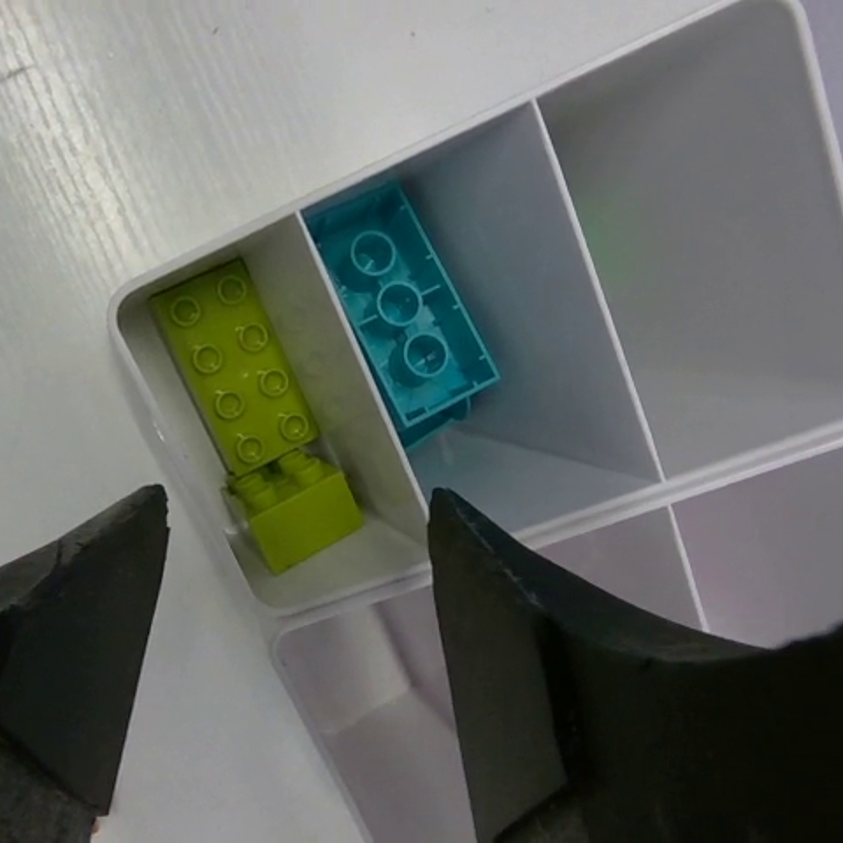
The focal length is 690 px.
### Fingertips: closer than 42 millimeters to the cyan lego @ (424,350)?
nope

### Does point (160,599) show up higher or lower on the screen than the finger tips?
lower

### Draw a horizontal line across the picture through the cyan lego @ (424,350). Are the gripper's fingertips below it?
yep

